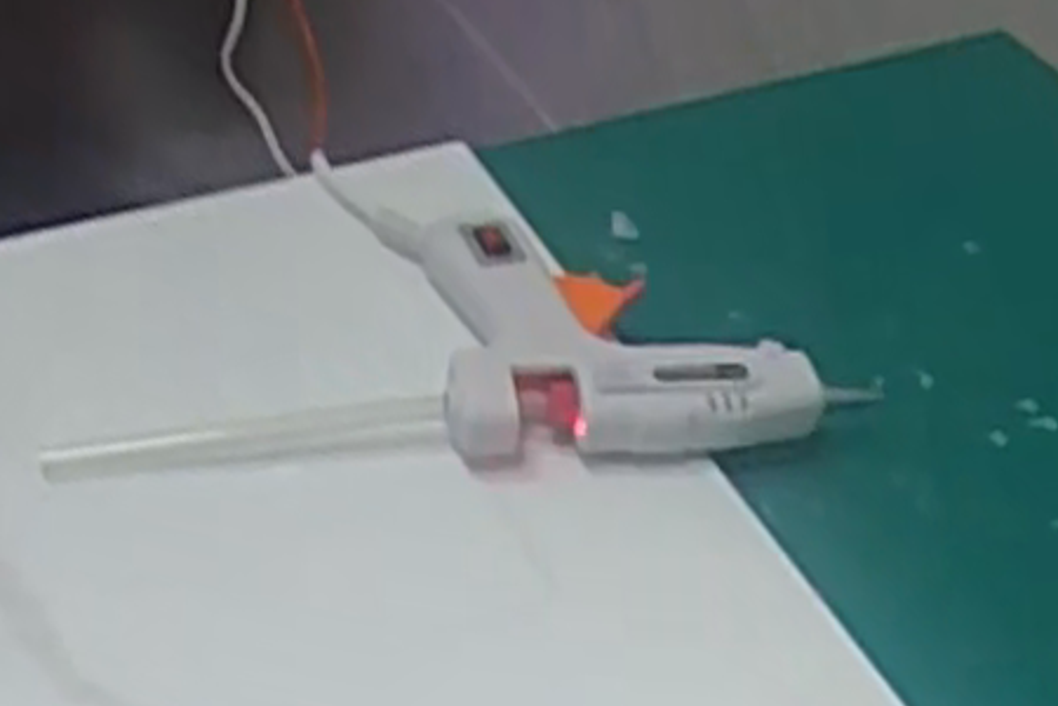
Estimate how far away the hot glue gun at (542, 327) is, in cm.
58.9
